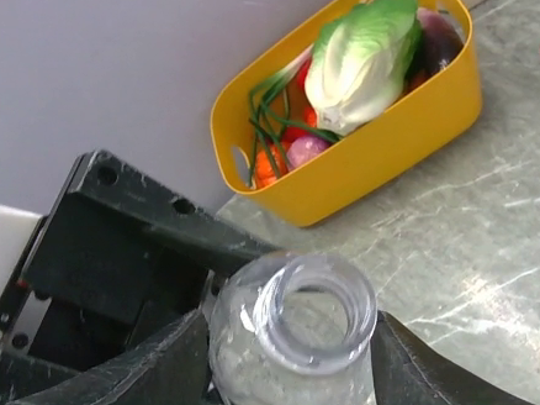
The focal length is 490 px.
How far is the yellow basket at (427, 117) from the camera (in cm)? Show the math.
Physical size ≈ 31.4 cm
Edge pixels: (225, 181), (470, 18)
Apparent size = √((470 − 225)² + (181 − 18)²) = 294 px
Depth = focal length × physical size / apparent size = 490 × 31.4 / 294 = 52.3 cm
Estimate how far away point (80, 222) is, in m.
0.200
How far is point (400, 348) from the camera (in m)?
0.108
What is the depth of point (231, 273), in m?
0.234
